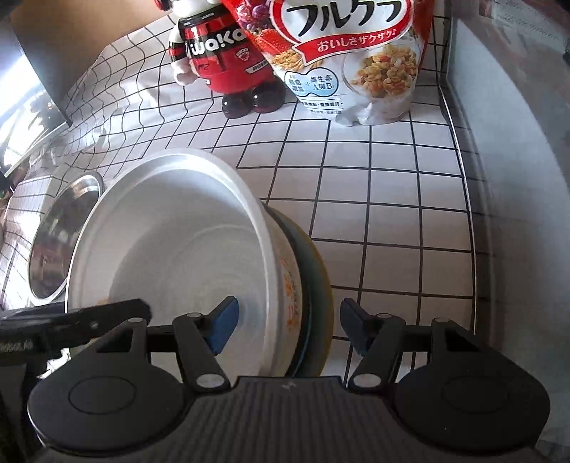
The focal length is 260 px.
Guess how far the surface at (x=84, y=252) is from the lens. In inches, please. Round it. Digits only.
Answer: 5
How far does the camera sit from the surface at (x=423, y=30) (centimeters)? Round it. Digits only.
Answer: 19
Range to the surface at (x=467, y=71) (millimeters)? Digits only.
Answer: 169
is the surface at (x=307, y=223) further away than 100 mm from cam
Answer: yes
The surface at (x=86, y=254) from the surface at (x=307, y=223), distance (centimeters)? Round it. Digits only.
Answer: 18
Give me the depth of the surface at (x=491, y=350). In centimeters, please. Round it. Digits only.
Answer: 6
